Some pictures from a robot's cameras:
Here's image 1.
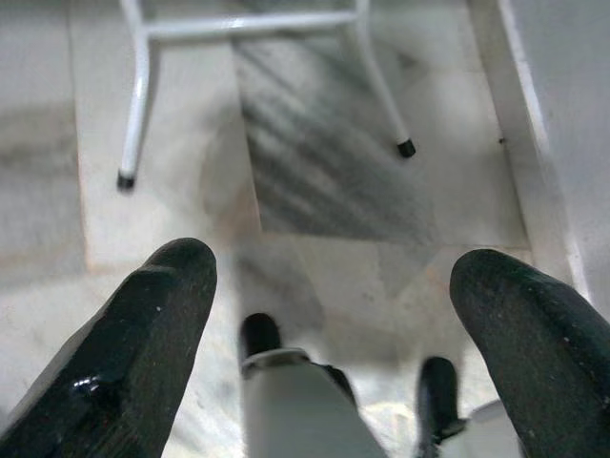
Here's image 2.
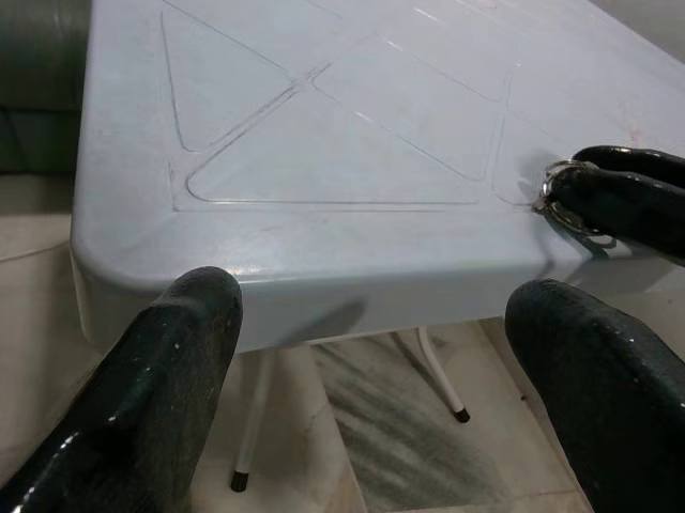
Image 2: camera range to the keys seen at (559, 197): 8.8 inches.
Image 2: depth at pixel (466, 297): 7.7 inches.
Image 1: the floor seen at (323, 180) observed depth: 27.5 inches.
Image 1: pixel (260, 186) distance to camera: 26.9 inches.
